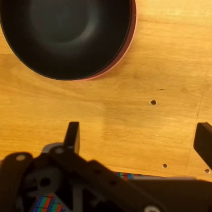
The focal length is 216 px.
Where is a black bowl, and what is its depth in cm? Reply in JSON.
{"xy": [63, 35], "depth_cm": 35.4}
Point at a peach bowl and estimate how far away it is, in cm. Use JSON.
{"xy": [133, 26], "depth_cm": 30.4}
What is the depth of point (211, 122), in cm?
38.7
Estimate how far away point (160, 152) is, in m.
0.416
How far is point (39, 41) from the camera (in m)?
0.346
